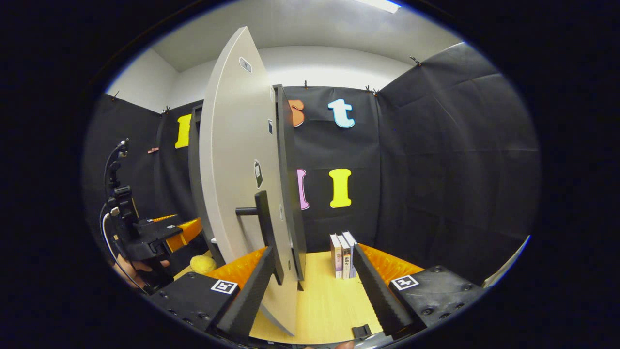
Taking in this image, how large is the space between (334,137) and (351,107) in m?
0.325

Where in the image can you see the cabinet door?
[232, 184]

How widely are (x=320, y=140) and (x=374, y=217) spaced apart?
756 mm

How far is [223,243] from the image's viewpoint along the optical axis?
0.386 ft

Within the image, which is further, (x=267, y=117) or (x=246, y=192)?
(x=267, y=117)

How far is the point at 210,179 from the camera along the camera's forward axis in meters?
0.114

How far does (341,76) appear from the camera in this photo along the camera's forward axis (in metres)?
1.043

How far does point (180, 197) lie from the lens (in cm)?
76.4

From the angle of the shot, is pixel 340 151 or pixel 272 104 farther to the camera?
pixel 340 151

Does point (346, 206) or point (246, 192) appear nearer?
point (246, 192)

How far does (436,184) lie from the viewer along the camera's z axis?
570 millimetres

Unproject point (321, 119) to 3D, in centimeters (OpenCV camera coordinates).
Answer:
(7.5, -45.9, 100.0)

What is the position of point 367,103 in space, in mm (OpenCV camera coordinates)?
(453, -680, 1046)

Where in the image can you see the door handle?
[264,228]

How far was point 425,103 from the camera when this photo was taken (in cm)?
54.9

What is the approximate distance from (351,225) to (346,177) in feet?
1.331

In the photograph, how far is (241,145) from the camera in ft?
0.592

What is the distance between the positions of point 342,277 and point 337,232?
485 mm

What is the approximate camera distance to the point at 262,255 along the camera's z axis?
0.123 m
